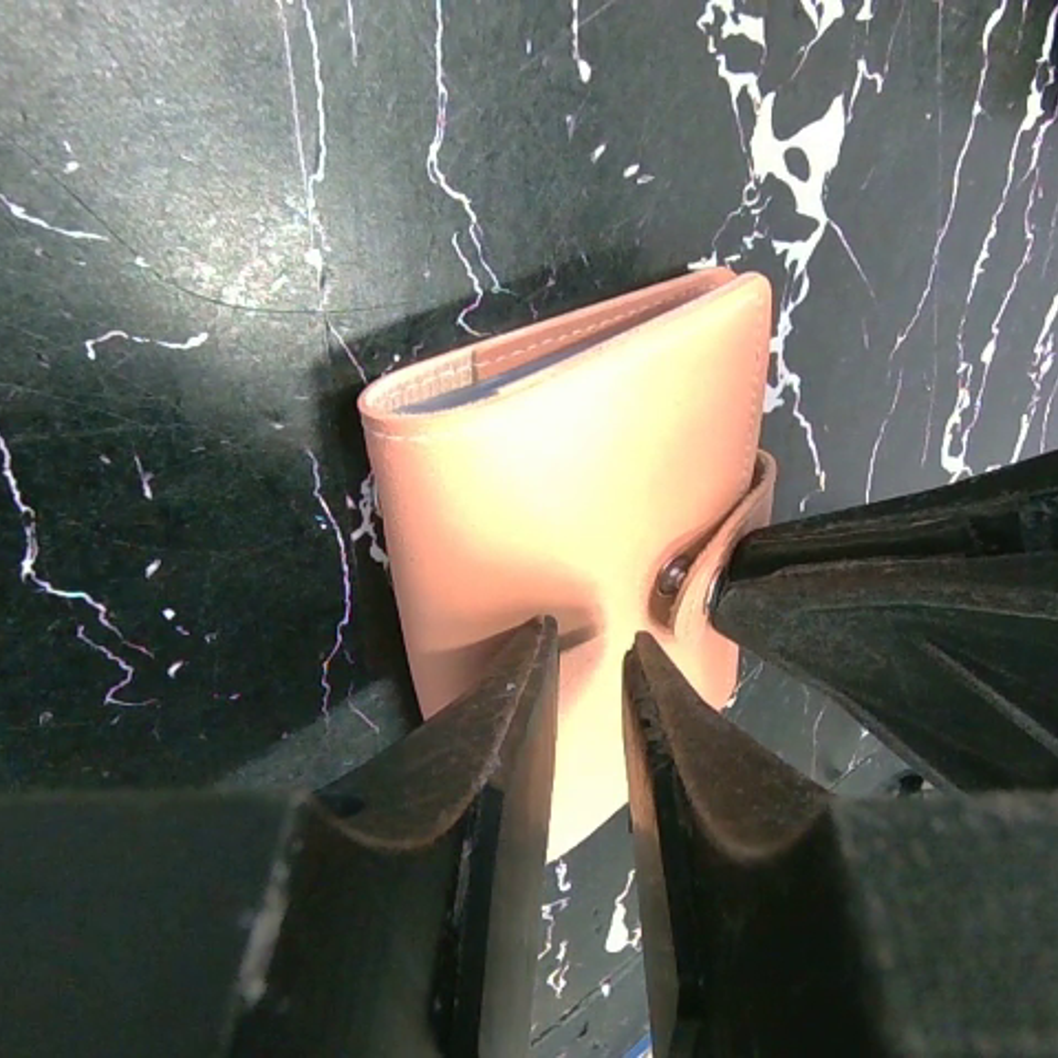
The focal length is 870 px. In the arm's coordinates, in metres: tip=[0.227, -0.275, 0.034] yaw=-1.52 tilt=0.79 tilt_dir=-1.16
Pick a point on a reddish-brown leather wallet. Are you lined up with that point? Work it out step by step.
Reddish-brown leather wallet: pixel (569, 452)
Where the gripper would land, going straight down: (577, 638)
Gap right in the picture ~ -0.001 m
Gap up in the picture ~ 0.037 m
Picture right, in the arm's axes = (cos(yaw), sin(yaw)) = (cos(-1.52), sin(-1.52)) = (0.051, -0.999)
Picture up, in the arm's axes = (-sin(yaw), cos(yaw)) = (0.999, 0.051)
Move = gap right * picture right + gap up * picture up = -0.001 * (0.051, -0.999) + 0.037 * (0.999, 0.051) = (0.037, 0.003) m
New position = tip + move = (0.227, -0.275) + (0.037, 0.003) = (0.264, -0.272) m
Length of the move = sqrt(0.037**2 + 0.003**2) = 0.037 m
Lined up (within 0.02 m)? 0.037 >= 0.02, so no
